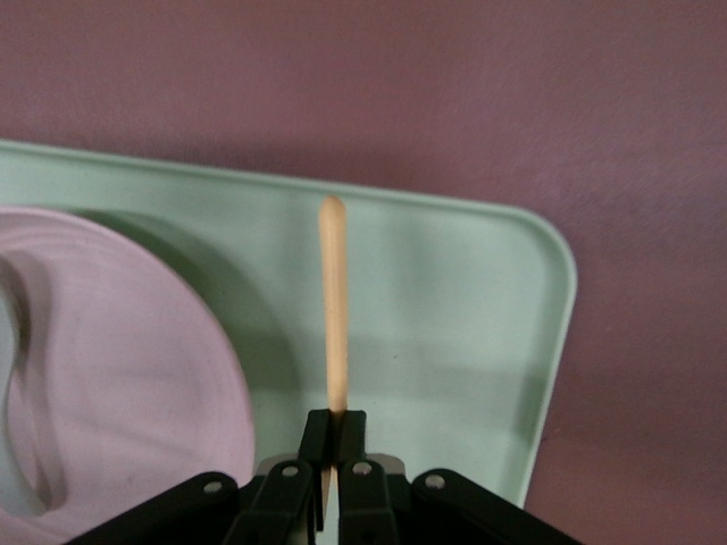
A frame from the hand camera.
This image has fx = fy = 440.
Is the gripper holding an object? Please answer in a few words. Yes, it is.
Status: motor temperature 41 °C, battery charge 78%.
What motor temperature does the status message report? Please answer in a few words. 41 °C
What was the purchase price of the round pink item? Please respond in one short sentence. The purchase price cannot be determined from the photo.
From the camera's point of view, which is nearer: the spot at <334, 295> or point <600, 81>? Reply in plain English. The spot at <334, 295> is closest.
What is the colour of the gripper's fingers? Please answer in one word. Black
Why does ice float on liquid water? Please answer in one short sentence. Ice floats because it is less dense than liquid water.
